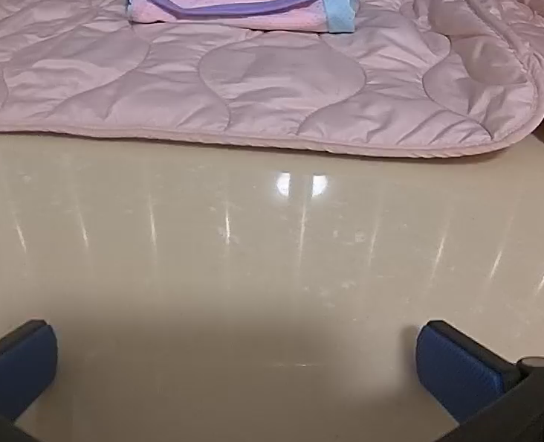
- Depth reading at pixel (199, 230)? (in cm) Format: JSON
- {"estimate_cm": 19.9}
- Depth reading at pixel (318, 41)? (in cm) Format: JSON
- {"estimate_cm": 32.1}
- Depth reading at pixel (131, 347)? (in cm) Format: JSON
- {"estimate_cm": 15.7}
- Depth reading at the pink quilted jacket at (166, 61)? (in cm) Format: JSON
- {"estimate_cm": 29.3}
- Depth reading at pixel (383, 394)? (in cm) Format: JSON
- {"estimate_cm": 14.8}
